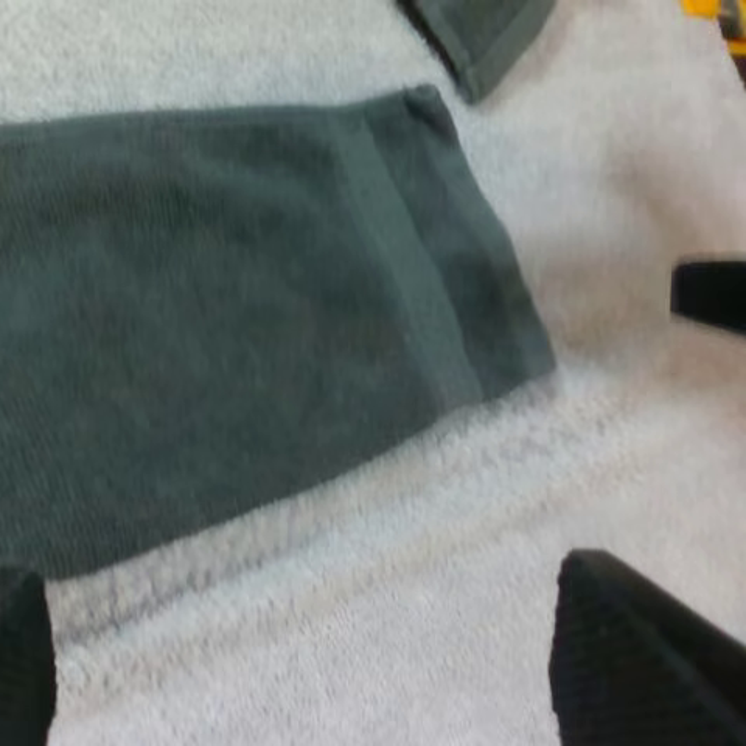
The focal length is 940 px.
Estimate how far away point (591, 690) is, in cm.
9.3
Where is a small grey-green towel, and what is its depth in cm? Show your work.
Location: (101, 334)
Opposite edges: (87, 118), (237, 513)
Span in the image = √((237 - 87)² + (513 - 118)²) = 423 px
Actual span ≈ 14.9 cm
Distance = focal length · actual span / span in the image = 940 · 14.9 / 423 = 33.1 cm
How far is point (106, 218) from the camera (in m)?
0.33
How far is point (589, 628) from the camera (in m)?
0.09
